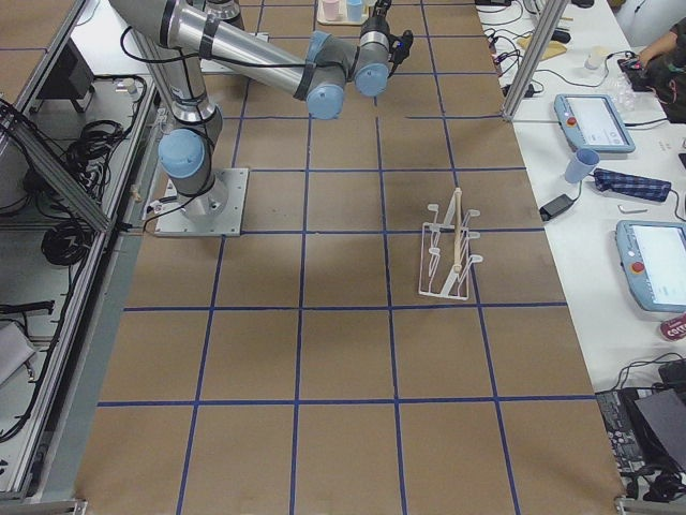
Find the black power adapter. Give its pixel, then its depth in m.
(561, 204), 1.293 m
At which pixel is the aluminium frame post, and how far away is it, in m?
(550, 23), 1.101 m
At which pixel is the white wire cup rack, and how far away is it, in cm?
(444, 245), 115.2 cm
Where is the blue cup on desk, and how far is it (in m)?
(583, 161), 1.306 m
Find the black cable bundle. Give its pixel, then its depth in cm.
(87, 157), 215.7 cm
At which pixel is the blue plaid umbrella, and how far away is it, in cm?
(644, 189), 130.8 cm
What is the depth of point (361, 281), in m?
1.098
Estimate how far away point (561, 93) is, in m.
1.545
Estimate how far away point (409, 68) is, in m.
1.563
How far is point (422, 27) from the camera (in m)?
1.693
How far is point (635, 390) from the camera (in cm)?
97.0
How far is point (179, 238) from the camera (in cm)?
117.2
